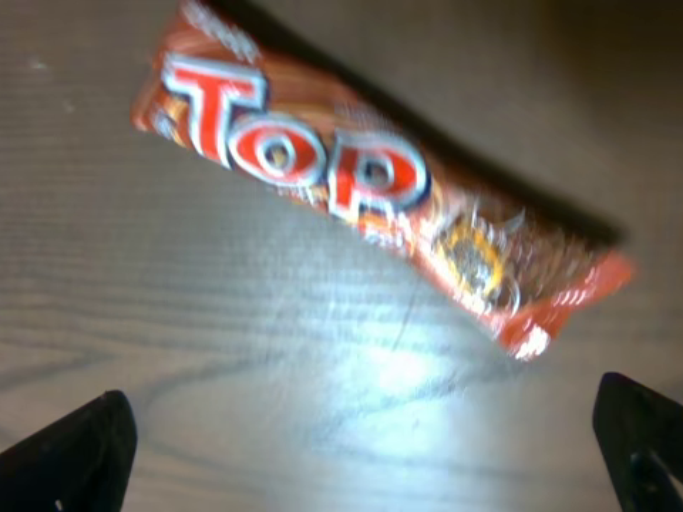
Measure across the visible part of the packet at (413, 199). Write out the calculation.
Actual size ≈ 16.8 cm
Endpoints: (162, 46), (585, 303)
Size in the image = √((585 − 162)² + (303 − 46)²) = 495 px
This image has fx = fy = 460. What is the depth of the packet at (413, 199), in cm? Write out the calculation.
Distance = focal length × actual size ÷ size in the image = 460 × 16.8 ÷ 495 = 15.6 cm
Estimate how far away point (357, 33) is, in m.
0.15
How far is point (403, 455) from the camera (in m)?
0.22
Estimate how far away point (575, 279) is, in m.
0.16
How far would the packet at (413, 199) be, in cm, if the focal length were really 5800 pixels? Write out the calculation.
Distance = focal length × actual size ÷ size in the image = 5800 × 16.8 ÷ 495 = 196.8 cm
